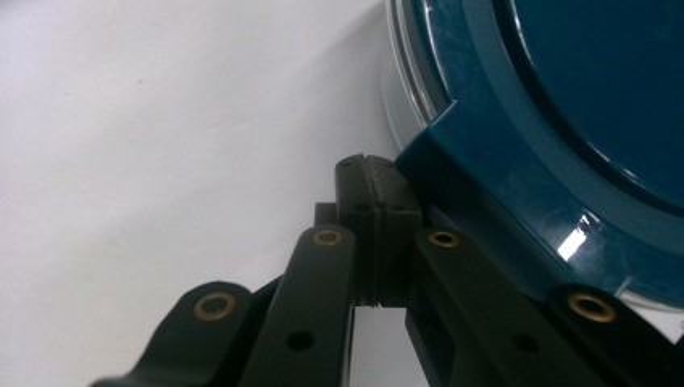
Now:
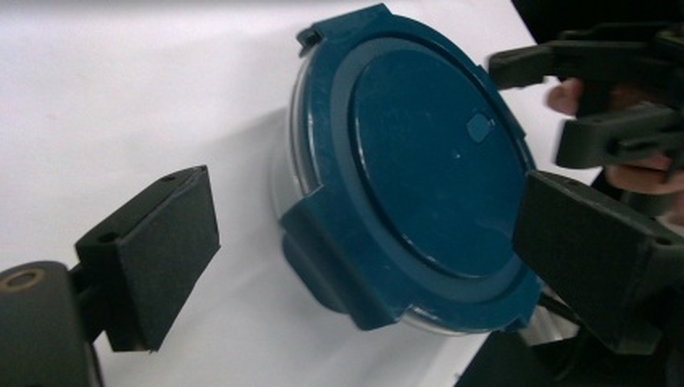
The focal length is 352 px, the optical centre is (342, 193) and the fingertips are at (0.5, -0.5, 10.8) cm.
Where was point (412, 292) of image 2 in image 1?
[628, 257]
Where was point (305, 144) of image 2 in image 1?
[421, 38]
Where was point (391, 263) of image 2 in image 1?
[588, 211]
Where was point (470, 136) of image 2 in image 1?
out of view
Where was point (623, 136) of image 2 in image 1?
out of view
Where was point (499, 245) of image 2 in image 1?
out of view
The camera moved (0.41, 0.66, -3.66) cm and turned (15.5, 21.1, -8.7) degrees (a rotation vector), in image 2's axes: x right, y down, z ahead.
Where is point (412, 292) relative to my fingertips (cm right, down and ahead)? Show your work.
Match in image 1: (628, 257)
Lens distortion: small
Corrected for the turn = (628, 257) rotated by (-15.5, -21.1, 8.7) degrees = (455, 371)
Shift in y = 371 - 292 = 79 px
Pixels from centre = 371 - 193 = 178 px
Depth = (focal length · move down - pixels from centre · move ahead) / shift = (352 · 0.66 - 178 · (-3.66)) / 79 = (232.32 - (-651.48)) / 79 = 883.8 / 79 = 11.2 cm
Right of the camera = (x - centre x) · depth / focal length = (412 - 342) · 11.2 / 352 = 2.2 cm
Down from the camera = (y - centre y) · depth / focal length = (292 - 193) · 11.2 / 352 = 3.1 cm
From the fingertips = (right, down, depth) - fingertips = (2.2, 3.1, 11.2) - (0.5, -0.5, 10.8) = (1.7, 3.6, 0.4) cm
Would the fingertips close on that exact spot? no
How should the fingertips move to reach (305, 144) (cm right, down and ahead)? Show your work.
Match in image 1: (421, 38)
Lens distortion: small
Corrected for the turn = (421, 38) rotated by (-15.5, -21.1, 8.7) degrees = (302, 147)
Shift in x = 302 - 305 = -3 px, too small to triangulate
Depth ≈ 11.7 cm
Right of the camera = (x - centre x) · depth / focal length = (305 - 342) · 11.7 / 352 = -1.2 cm
Down from the camera = (y - centre y) · depth / focal length = (144 - 193) · 11.7 / 352 = -1.6 cm
From the fingertips = (right, down, depth) - fingertips = (-1.2, -1.6, 11.7) - (0.5, -0.5, 10.8) = (-1.7, -1.1, 0.9) cm
Would the fingertips close on that exact spot? maybe
